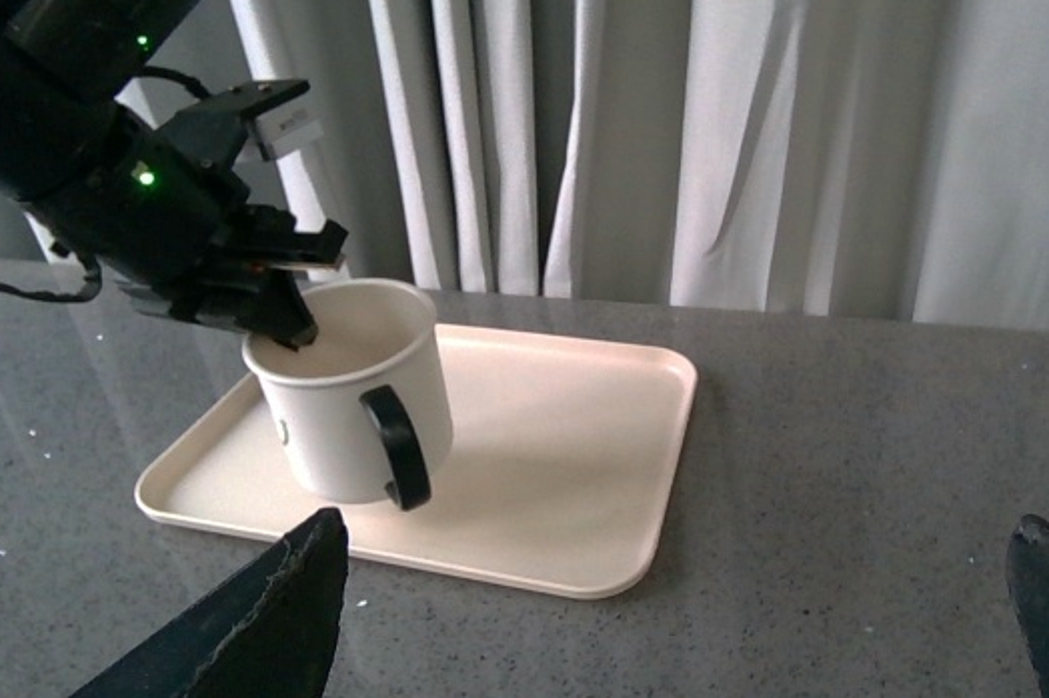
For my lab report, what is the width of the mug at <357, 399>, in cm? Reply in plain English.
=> Roughly 8.3 cm.
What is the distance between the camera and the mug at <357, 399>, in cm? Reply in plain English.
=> Depth: 36.9 cm.
